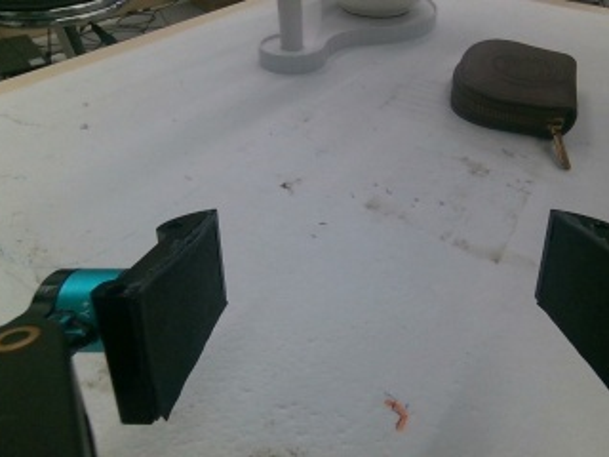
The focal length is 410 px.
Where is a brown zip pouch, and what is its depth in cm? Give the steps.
Position in the image: (514, 90)
Endpoints: (453, 83), (575, 114)
Size in pixels = √((575 - 453)² + (114 - 83)²) = 126 px
Real size ≈ 8.2 cm
Depth = focal length · real size / size in pixels = 410 · 8.2 / 126 = 26.7 cm
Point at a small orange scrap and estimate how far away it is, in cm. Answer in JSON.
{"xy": [398, 408], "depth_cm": 14.6}
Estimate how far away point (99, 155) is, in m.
0.255
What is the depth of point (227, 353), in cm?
15.9
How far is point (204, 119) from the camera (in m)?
0.289
